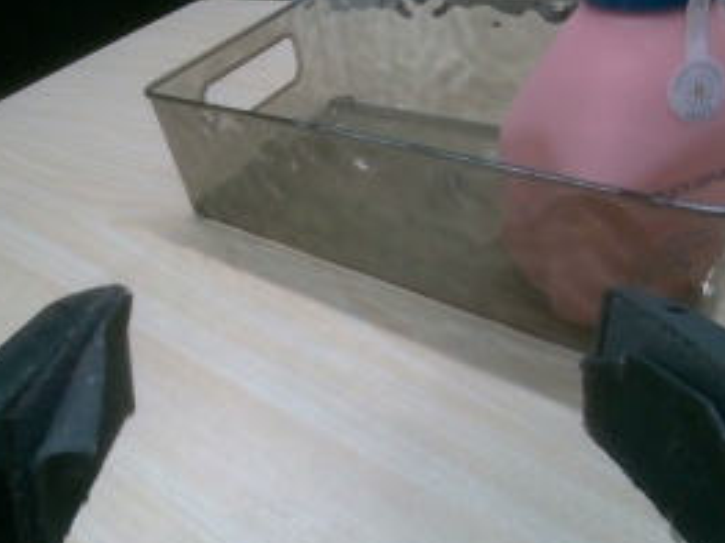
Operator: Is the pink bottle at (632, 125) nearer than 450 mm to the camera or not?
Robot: Yes.
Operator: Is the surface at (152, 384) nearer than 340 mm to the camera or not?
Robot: Yes.
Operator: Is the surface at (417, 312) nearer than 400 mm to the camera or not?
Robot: Yes.
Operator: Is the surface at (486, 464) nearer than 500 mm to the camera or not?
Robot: Yes.
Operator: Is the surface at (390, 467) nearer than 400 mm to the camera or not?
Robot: Yes.
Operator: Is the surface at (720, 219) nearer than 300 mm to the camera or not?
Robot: Yes.
